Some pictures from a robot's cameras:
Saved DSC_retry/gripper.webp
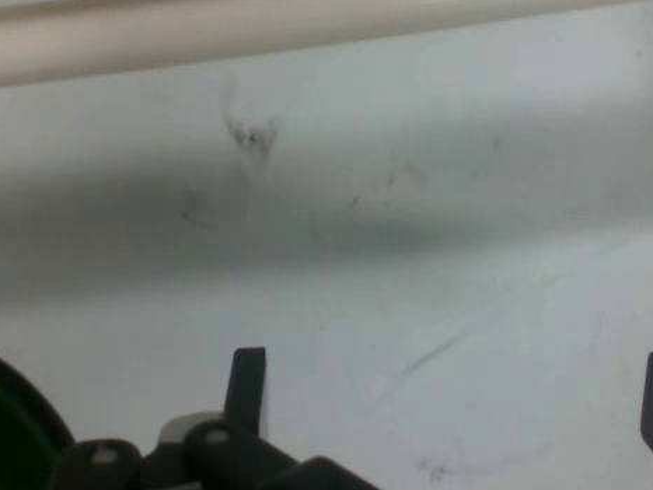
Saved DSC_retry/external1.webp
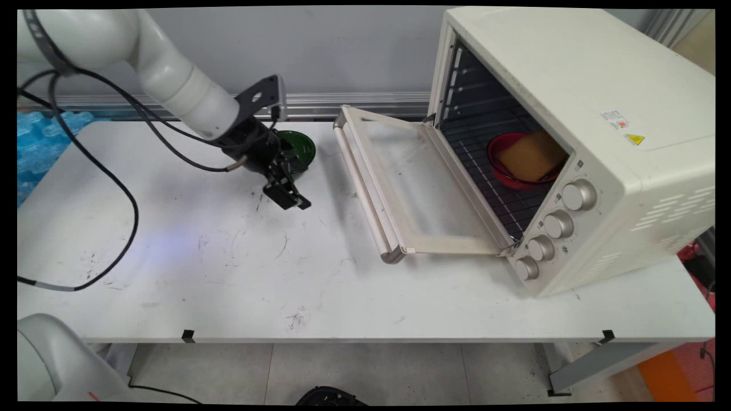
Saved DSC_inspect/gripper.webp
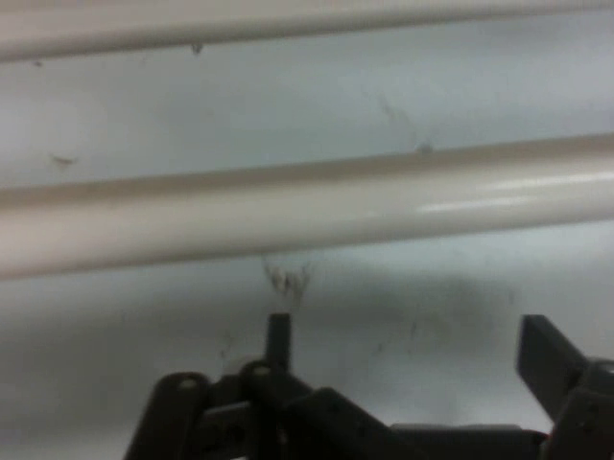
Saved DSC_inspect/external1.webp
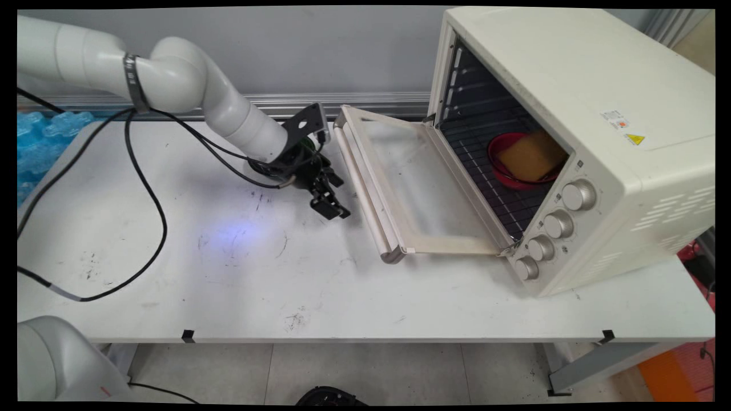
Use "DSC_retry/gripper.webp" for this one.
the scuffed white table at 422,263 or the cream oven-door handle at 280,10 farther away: The scuffed white table
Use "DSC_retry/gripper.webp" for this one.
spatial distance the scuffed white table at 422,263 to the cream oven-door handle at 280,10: 13.0 cm
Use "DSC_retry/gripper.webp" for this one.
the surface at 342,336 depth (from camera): 31.4 cm
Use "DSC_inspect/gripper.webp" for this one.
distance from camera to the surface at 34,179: 24.9 cm
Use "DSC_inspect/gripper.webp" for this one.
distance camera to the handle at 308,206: 13.3 cm
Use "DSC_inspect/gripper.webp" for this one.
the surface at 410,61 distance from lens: 26.8 cm
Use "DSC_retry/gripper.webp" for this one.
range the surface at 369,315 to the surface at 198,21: 14.1 cm
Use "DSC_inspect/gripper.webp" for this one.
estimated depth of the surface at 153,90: 26.1 cm
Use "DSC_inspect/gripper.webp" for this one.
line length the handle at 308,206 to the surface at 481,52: 17.5 cm
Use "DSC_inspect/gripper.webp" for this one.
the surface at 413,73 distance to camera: 26.6 cm
